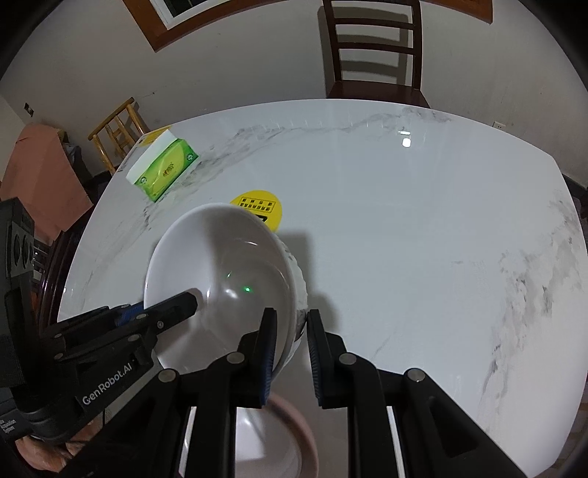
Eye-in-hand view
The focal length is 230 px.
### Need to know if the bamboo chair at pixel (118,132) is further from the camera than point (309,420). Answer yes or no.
yes

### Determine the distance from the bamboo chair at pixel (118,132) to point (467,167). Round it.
about 167 centimetres

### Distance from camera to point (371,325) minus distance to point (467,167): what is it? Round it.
about -4 centimetres

